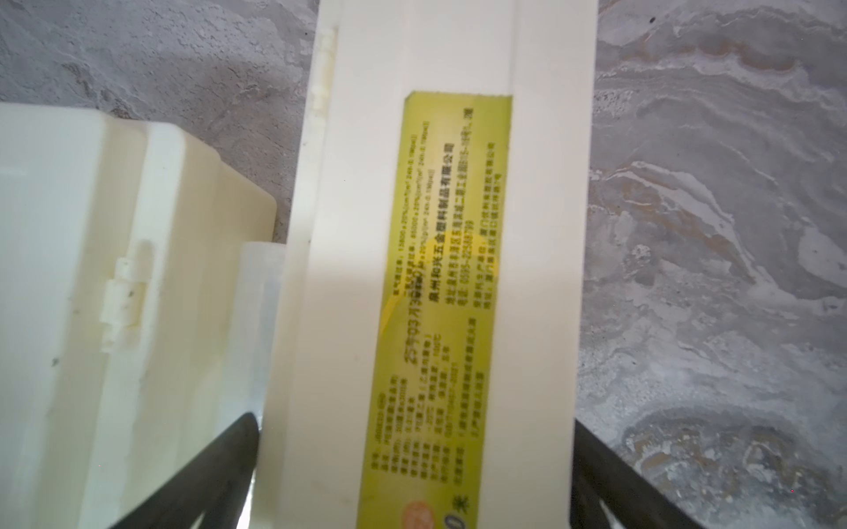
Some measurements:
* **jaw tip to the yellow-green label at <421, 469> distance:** 2.0 cm
